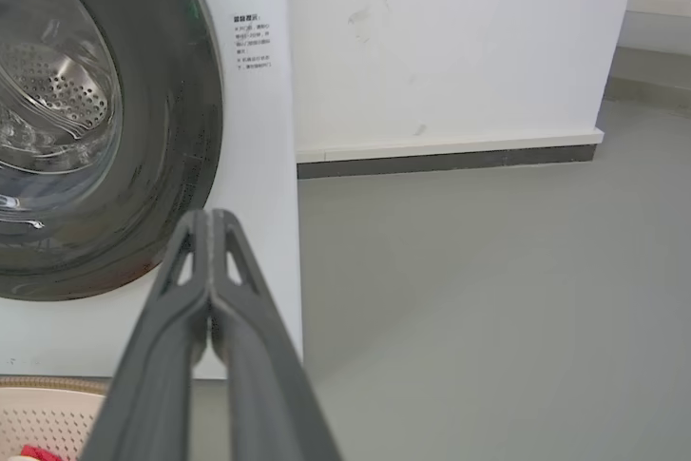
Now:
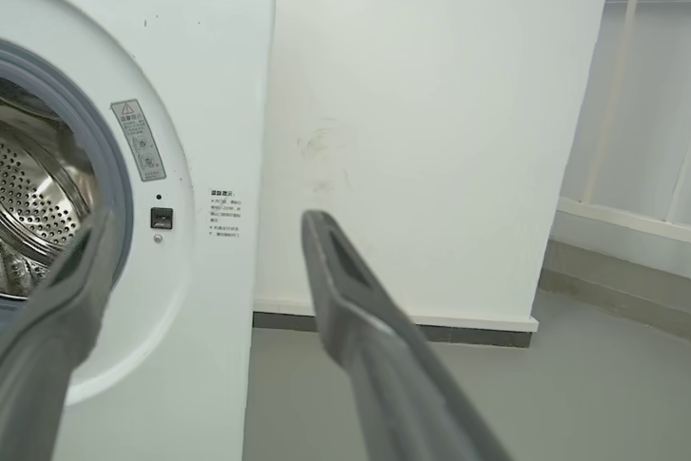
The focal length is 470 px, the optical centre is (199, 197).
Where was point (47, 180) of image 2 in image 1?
[66, 61]
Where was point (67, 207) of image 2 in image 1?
[91, 86]
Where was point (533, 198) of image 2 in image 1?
out of view
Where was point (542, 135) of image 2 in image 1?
out of view
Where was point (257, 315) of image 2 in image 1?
[302, 167]
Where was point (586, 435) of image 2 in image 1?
[655, 238]
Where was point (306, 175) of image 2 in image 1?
[339, 8]
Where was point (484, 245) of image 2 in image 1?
[543, 57]
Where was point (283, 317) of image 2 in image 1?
[329, 166]
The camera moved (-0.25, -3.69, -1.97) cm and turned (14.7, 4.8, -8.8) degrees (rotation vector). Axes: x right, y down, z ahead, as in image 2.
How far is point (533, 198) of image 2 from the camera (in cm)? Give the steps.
In image 1: out of view, so can't triangulate
Depth ≈ 99.7 cm
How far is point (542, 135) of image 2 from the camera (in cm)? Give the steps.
In image 1: out of view, so can't triangulate
Depth ≈ 95.7 cm
